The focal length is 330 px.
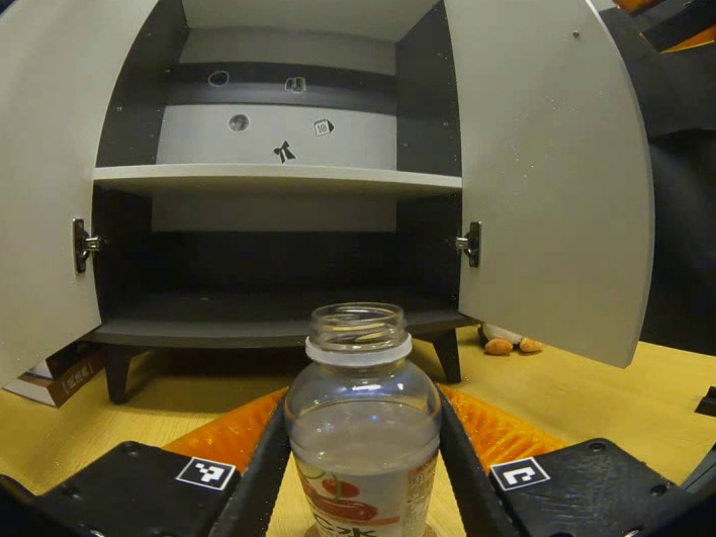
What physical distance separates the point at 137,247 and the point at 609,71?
649 millimetres

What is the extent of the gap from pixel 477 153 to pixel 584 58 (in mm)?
202

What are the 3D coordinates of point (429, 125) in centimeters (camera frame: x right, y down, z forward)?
(11.6, -26.7, 48.5)

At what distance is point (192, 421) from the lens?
13.36 inches

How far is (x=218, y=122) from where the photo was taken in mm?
523

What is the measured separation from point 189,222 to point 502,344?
61.1 centimetres

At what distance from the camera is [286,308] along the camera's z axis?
467 millimetres

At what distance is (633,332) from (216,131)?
690 mm

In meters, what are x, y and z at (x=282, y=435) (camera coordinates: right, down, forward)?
(-0.029, 0.071, 0.105)

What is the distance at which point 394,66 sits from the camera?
59.4cm

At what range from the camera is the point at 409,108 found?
55.3 cm

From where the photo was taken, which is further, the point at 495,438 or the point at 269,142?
the point at 269,142

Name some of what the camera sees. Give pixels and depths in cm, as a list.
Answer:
- bottle (363, 434): 9.3 cm
- cabinet (285, 173): 32.7 cm

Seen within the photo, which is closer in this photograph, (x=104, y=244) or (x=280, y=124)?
(x=104, y=244)

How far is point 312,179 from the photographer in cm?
34.7

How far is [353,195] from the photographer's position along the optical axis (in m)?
0.544

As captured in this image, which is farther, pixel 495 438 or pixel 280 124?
pixel 280 124

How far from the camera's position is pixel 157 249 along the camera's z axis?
52.9 cm
